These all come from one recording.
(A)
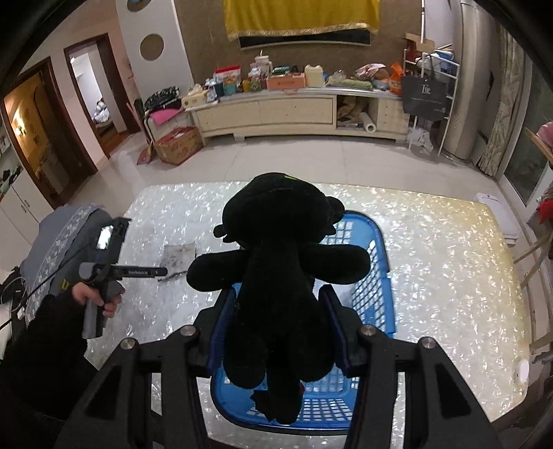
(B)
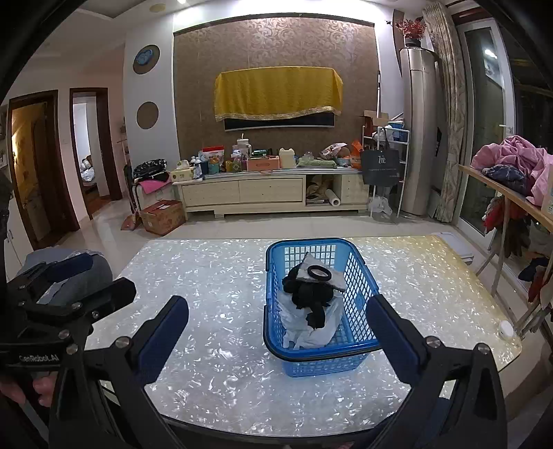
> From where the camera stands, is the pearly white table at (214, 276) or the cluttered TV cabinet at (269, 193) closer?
pearly white table
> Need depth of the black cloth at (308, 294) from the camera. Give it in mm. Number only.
337
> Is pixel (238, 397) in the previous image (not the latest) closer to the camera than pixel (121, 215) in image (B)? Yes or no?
Yes.
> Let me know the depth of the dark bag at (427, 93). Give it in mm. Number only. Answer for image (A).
913
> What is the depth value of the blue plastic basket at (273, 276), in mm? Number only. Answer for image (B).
374
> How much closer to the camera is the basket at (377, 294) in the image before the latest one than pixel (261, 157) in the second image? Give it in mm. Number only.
1404
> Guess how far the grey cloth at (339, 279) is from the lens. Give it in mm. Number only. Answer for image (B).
373
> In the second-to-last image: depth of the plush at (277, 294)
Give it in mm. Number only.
81
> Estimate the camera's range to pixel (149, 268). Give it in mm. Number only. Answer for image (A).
313
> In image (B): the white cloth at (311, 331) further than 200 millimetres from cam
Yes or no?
Yes.
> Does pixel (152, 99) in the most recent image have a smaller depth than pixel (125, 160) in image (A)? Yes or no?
Yes.
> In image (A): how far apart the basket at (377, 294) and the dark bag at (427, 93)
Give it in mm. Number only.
1529
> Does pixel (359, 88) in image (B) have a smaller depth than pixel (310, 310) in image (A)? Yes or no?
No.
